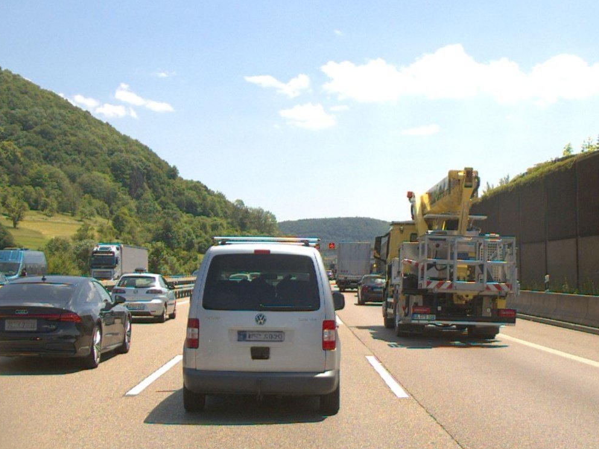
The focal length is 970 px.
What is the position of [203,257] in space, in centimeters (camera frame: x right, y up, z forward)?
(-98, -33, 997)

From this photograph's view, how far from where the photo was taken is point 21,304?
46.8 ft

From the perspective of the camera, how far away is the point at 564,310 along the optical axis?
3063cm

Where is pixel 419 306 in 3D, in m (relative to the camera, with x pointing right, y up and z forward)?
(2.59, -1.69, 20.97)

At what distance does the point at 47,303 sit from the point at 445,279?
9.28 metres

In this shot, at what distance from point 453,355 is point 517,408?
719 cm

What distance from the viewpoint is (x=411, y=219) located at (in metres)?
27.7

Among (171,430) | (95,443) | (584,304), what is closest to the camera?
(95,443)

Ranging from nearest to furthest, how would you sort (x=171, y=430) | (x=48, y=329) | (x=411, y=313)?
1. (x=171, y=430)
2. (x=48, y=329)
3. (x=411, y=313)

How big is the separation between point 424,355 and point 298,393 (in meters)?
8.89

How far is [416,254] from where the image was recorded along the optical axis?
76.5ft

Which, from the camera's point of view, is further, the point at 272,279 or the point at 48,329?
the point at 48,329

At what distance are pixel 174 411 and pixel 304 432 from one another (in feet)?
6.06

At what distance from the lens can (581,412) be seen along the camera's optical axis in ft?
35.1

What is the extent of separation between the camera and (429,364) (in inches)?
643

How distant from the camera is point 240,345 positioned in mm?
9808

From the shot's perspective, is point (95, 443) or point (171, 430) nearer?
point (95, 443)

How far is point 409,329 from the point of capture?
23.2 meters

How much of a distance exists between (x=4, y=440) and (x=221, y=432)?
1.99 metres

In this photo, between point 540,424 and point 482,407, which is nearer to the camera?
point 540,424

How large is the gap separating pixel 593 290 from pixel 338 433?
25449 mm

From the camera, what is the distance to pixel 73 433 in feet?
30.0

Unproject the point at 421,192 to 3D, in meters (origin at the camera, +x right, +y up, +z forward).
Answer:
(3.48, 0.86, 27.78)
